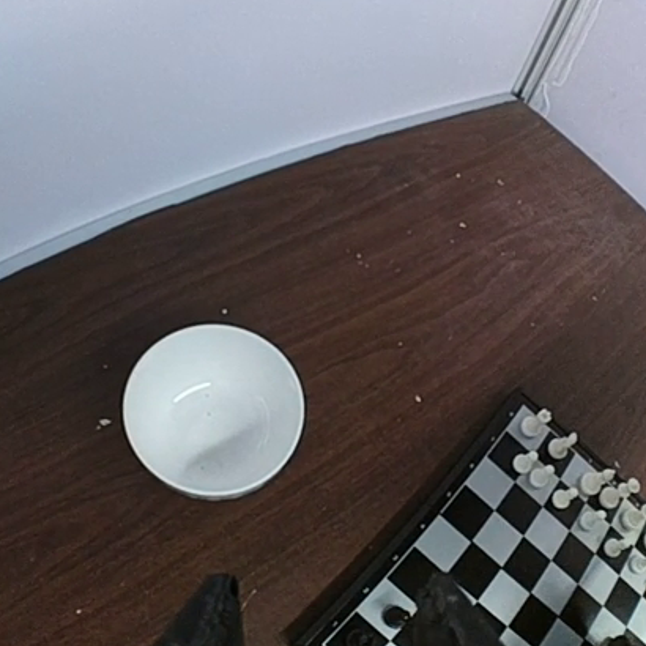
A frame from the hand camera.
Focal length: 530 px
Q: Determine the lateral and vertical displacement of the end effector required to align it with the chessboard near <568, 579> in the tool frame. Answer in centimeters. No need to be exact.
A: Aligning the claw with the chessboard near <568, 579> in the gripper frame takes 19 cm to the right and 24 cm down.
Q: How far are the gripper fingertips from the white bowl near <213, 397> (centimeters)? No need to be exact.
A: Around 29 cm, I'd say.
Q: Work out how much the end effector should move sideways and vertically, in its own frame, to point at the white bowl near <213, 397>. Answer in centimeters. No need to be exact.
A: You'd move 8 cm to the left and 12 cm down.
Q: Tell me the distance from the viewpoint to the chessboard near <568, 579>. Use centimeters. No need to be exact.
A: I'd say 35 cm.
